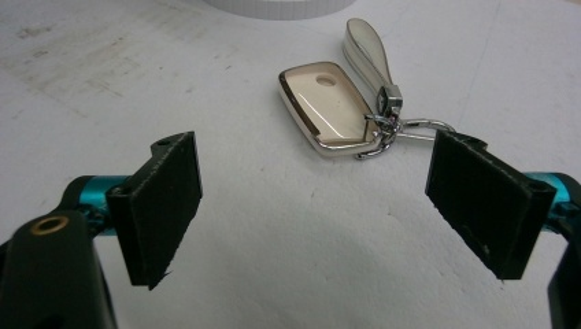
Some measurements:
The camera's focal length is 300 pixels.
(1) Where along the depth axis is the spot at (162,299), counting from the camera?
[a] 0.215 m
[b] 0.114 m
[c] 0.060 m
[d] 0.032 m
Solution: b
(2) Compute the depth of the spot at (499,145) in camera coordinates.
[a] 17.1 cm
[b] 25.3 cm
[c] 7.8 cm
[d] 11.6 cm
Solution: a
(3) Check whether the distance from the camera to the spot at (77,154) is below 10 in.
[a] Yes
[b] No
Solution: a
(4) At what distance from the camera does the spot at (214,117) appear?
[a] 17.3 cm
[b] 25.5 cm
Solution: a
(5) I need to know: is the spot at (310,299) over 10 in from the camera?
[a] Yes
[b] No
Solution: b
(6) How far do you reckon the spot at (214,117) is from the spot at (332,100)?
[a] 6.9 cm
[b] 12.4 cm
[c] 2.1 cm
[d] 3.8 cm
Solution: a
